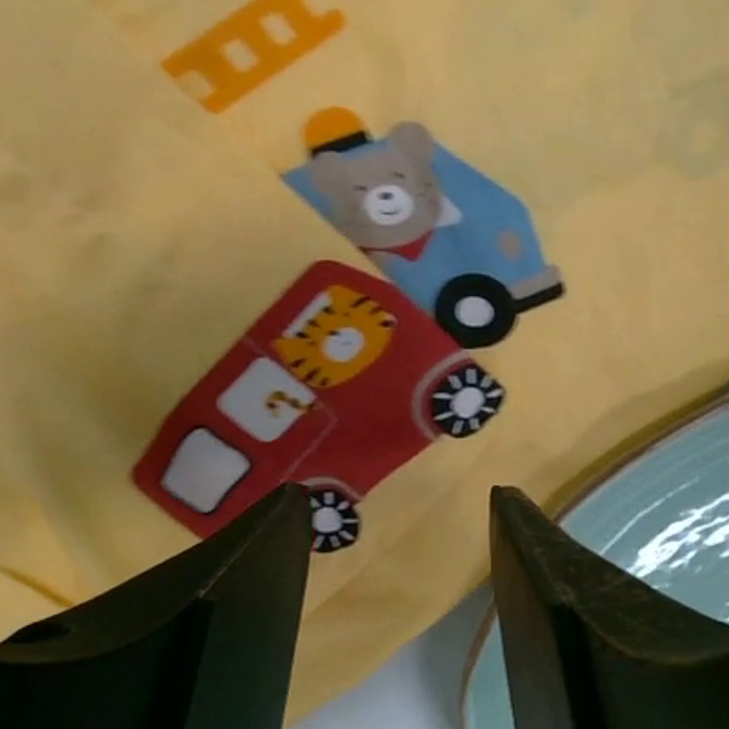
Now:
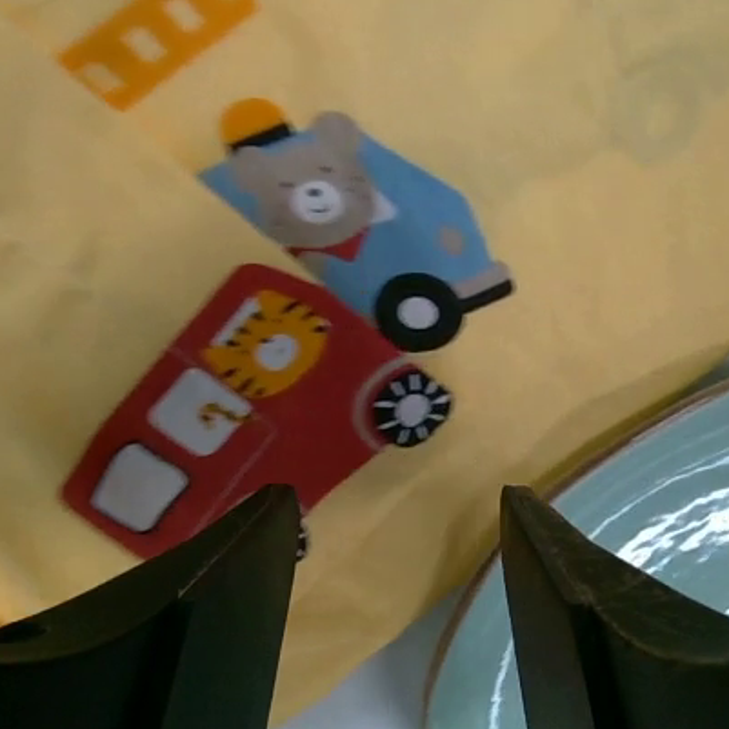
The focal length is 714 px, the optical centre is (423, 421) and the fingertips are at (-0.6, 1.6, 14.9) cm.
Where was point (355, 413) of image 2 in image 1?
[414, 403]
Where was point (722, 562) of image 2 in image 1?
out of view
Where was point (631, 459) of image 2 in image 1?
[666, 455]
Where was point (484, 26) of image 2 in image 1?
[549, 48]
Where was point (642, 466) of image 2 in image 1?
[675, 462]
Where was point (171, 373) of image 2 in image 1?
[242, 362]
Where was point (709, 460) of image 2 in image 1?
out of view
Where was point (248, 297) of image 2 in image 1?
[320, 291]
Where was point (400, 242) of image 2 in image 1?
[462, 244]
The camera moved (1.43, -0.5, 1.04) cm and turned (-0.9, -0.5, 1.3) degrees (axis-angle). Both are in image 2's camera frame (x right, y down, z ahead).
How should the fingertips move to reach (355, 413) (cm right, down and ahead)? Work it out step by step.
Same point in image 1: (414, 403)
Lens distortion: small
Corrected for the turn = (414, 403) rotated by (0.9, 0.5, -1.3) degrees = (420, 392)
Disparity in x = 420 - 355 = 65 px
Pixels from centre = 420 - 423 = -3 px
Depth = (focal length * move right - pixels from centre * move ahead) / disparity = (714 * 1.43 - (-3) * 1.04) / 65 = (1021.02 - (-3.12)) / 65 = 1024.14 / 65 = 15.8 cm
Right of the camera = (x - centre x) * depth / focal length = (355 - 423) * 15.8 / 714 = -1.5 cm
Down from the camera = (y - centre y) * depth / focal length = (413 - 421) * 15.8 / 714 = -0.2 cm
From the fingertips = (right, down, depth) - fingertips = (-1.5, -0.2, 15.8) - (-0.6, 1.6, 14.9) = (-0.9, -1.8, 0.9) cm
Would the fingertips close on that exact spot? no
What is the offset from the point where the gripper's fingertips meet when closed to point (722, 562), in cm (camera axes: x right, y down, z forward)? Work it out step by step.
Same point in image 1: out of view, so can't triangulate
Depth by eye: about 19.1 cm
Right of the camera = (x - centre x) * depth / focal length = (722 - 423) * 19.1 / 714 = 8.0 cm
Down from the camera = (y - centre y) * depth / focal length = (562 - 421) * 19.1 / 714 = 3.8 cm
From the fingertips = (right, down, depth) - fingertips = (8.0, 3.8, 19.1) - (-0.6, 1.6, 14.9) = (8.6, 2.2, 4.2) cm
Would the fingertips close on that exact spot? no
